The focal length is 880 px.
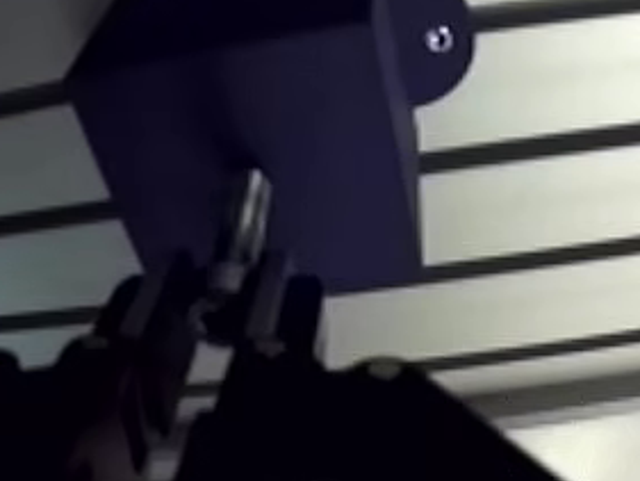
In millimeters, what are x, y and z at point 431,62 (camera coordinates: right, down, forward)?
(32, -52, 251)

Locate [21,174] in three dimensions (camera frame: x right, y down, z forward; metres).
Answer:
(-0.109, -0.023, 0.305)

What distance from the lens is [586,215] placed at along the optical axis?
0.302m

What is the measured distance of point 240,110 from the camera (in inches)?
7.90

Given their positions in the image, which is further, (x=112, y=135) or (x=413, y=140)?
(x=413, y=140)

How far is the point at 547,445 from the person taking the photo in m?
0.371

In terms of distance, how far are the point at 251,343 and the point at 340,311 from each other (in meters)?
0.201

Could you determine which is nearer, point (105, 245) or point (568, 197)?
point (568, 197)

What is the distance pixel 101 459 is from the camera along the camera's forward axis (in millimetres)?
120

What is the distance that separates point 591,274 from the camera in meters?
0.320

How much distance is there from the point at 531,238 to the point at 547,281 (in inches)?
0.93

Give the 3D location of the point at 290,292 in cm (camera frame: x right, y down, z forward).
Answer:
(-0.6, 1.0, 16.5)

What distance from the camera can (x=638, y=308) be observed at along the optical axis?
12.97 inches

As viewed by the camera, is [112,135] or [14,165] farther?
[14,165]

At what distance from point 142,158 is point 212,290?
0.169ft

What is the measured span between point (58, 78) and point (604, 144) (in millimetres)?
186

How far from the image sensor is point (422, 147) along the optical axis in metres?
0.287

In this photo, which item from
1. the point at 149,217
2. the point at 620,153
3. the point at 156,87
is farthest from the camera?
the point at 620,153

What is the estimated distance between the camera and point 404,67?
0.248 metres

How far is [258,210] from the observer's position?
20.1 centimetres

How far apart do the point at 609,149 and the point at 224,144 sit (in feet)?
0.470

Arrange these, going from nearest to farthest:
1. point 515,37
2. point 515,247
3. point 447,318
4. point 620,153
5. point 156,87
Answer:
point 156,87 → point 515,37 → point 620,153 → point 515,247 → point 447,318

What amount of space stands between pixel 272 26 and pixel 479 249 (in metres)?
0.147
